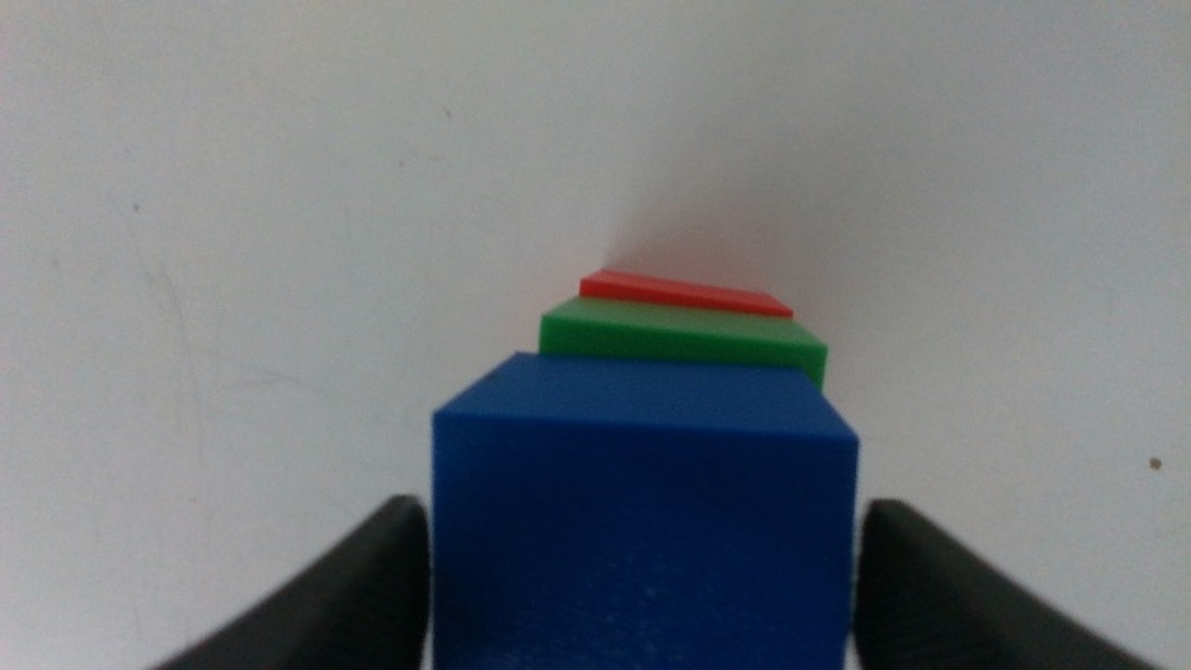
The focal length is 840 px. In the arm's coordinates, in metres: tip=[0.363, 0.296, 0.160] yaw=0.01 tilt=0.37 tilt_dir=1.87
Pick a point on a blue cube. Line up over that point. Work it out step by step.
Blue cube: pixel (642, 509)
Spot straight below the gripper: (634, 566)
Error right in the picture ≈ 0.002 m
Error up in the picture ≈ 0.011 m
Picture right, in the arm's axes = (cos(yaw), sin(yaw)) = (cos(0.01), sin(0.01)) = (1.000, 0.010)
Picture up, in the arm's axes = (-sin(yaw), cos(yaw)) = (-0.010, 1.000)
Move = error right * picture right + error up * picture up = 0.002 * (1.000, 0.010) + 0.011 * (-0.010, 1.000) = (0.002, 0.011) m
New position = tip + move = (0.363, 0.296) + (0.002, 0.011) = (0.365, 0.307) m
Length of the move = sqrt(0.002^2 + 0.011^2) = 0.011 m
Lined up already (within 0.02 m)? 0.011 < 0.02, so yes
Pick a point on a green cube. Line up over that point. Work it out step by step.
Green cube: pixel (592, 326)
Spot straight below the gripper: (634, 566)
Error right in the picture ≈ -0.011 m
Error up in the picture ≈ 0.035 m
Picture right, in the arm's axes = (cos(yaw), sin(yaw)) = (cos(0.01), sin(0.01)) = (1.000, 0.010)
Picture up, in the arm's axes = (-sin(yaw), cos(yaw)) = (-0.010, 1.000)
Move = error right * picture right + error up * picture up = -0.011 * (1.000, 0.010) + 0.035 * (-0.010, 1.000) = (-0.011, 0.035) m
New position = tip + move = (0.363, 0.296) + (-0.011, 0.035) = (0.352, 0.331) m
Length of the move = sqrt((-0.011)^2 + 0.035^2) = 0.037 m
Lined up already (within 0.02 m)? 0.037 >= 0.02, so no
